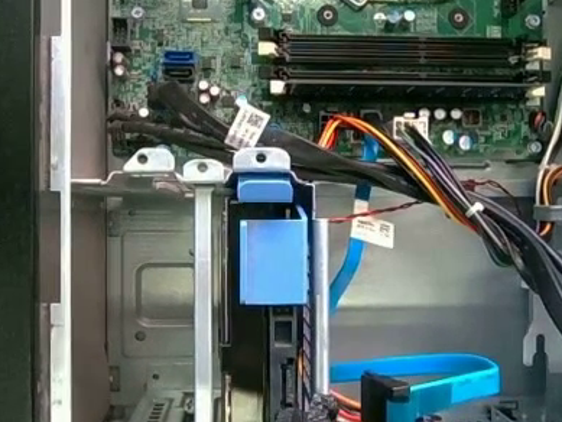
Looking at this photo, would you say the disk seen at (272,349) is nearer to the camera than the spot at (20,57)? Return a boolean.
false
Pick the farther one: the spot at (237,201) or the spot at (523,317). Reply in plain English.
Of the spot at (237,201) and the spot at (523,317), the one with the larger depth is the spot at (523,317).
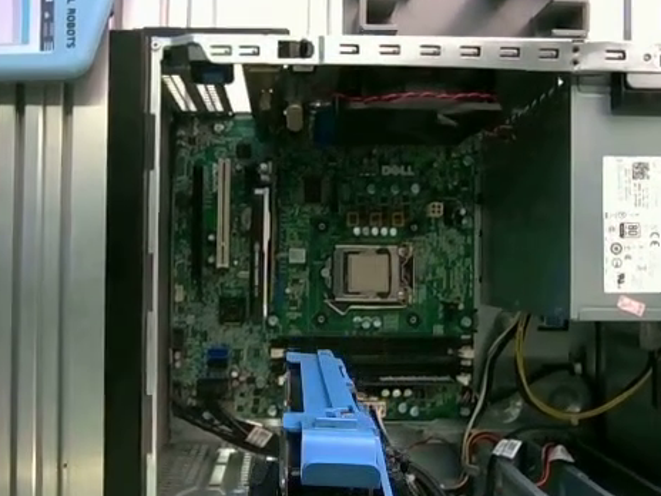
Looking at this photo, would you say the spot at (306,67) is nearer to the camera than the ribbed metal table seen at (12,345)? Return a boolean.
true
